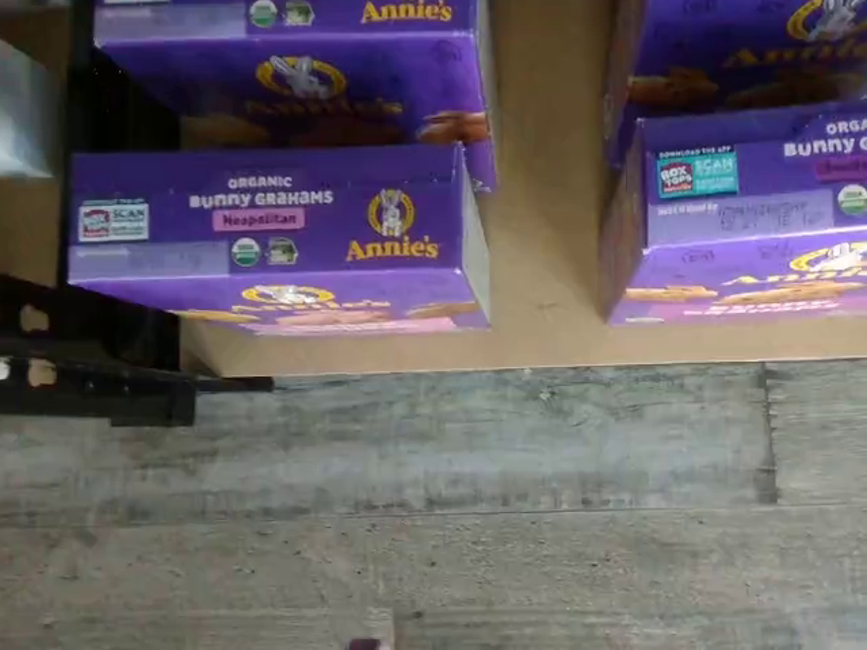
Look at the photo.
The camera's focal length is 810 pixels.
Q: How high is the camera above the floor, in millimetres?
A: approximately 532 mm
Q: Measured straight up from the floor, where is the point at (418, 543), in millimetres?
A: approximately 0 mm
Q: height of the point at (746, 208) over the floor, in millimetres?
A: approximately 270 mm
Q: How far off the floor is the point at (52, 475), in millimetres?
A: approximately 0 mm
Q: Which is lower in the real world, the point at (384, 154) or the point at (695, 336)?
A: the point at (695, 336)
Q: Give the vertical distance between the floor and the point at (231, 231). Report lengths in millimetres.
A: approximately 274 mm
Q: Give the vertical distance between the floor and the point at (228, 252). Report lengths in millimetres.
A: approximately 273 mm
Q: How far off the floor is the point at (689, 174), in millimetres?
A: approximately 272 mm
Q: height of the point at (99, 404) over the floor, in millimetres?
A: approximately 111 mm
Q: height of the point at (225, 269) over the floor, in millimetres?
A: approximately 273 mm
